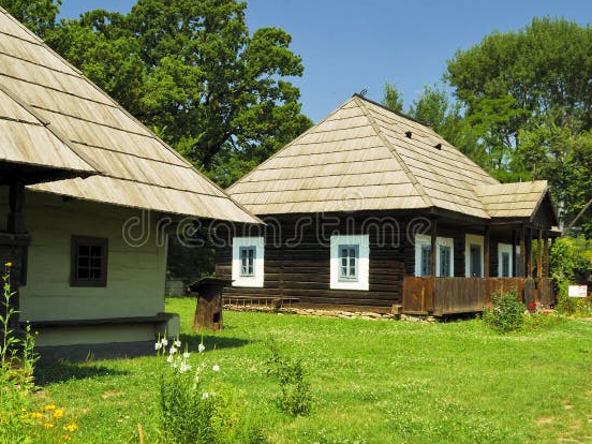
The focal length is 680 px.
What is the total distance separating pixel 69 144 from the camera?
327 inches

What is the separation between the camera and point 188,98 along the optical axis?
32.6m

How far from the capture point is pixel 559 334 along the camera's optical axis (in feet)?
50.7

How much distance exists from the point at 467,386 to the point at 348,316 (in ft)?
37.5

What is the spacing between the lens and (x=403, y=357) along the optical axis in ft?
37.6

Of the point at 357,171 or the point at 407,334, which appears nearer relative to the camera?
the point at 407,334

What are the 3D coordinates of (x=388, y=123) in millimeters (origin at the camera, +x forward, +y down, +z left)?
(24331, -3516, -3320)

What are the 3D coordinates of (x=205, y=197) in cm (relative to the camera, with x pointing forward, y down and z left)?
(1185, -42, 159)

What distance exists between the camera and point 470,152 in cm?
4323

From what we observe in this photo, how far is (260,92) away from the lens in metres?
35.1

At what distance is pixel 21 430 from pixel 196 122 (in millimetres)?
29524

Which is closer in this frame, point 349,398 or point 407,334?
point 349,398

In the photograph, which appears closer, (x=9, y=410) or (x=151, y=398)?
(x=9, y=410)

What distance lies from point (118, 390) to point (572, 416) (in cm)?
512

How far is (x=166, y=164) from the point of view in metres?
12.2

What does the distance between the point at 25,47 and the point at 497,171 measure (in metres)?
35.3

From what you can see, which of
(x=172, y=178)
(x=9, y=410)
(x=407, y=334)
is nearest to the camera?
(x=9, y=410)

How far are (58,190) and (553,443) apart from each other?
22.7 ft

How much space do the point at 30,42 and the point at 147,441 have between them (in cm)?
941

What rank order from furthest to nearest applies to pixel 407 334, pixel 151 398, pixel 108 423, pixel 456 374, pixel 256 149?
1. pixel 256 149
2. pixel 407 334
3. pixel 456 374
4. pixel 151 398
5. pixel 108 423

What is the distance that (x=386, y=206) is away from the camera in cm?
1911

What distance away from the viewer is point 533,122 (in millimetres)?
47776

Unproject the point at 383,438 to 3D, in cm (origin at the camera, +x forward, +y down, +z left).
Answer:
(607, 192, -78)
